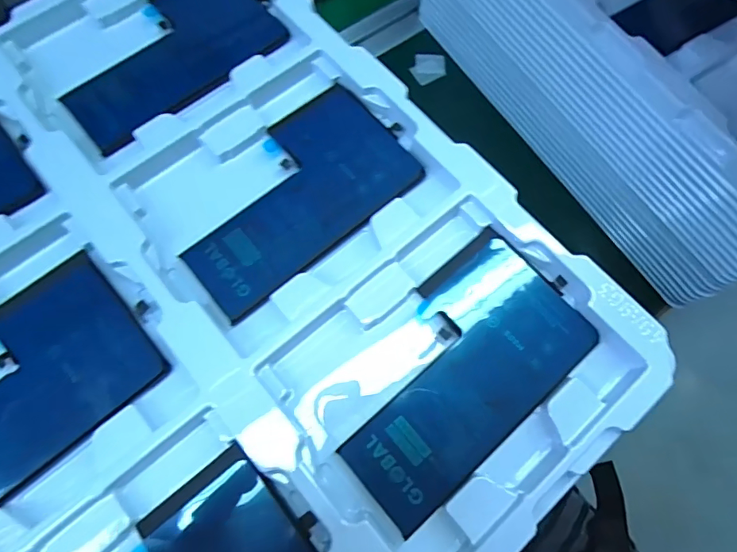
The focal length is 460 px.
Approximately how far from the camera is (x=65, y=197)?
7.69 inches

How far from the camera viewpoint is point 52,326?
7.13 inches

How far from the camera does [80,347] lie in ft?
0.589

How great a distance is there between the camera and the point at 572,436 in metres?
0.173

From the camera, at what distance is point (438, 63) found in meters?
0.392

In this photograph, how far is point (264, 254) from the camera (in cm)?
19.5

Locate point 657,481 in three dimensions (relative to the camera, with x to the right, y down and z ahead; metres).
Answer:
(0.598, 0.427, 0.958)

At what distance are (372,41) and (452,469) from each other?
1.189 ft

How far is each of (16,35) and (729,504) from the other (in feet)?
4.269

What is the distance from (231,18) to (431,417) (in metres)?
0.217

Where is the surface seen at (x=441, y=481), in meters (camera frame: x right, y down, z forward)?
(0.026, 0.075, 0.168)

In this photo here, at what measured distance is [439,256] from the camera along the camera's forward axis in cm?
19.9

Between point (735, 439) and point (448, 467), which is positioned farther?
point (735, 439)

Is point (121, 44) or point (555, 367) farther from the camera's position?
point (121, 44)

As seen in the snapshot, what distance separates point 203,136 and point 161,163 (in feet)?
0.073

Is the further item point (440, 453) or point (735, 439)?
point (735, 439)

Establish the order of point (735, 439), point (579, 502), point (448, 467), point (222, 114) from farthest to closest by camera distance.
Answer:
point (735, 439), point (579, 502), point (222, 114), point (448, 467)

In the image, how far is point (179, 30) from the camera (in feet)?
0.762

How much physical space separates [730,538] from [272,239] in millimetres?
1189

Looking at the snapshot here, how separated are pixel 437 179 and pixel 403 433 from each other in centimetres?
10.8

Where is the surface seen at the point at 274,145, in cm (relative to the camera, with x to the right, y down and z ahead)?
(-4.3, -6.0, 21.2)

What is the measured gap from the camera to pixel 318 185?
206mm

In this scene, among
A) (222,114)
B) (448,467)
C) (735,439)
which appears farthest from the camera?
(735,439)
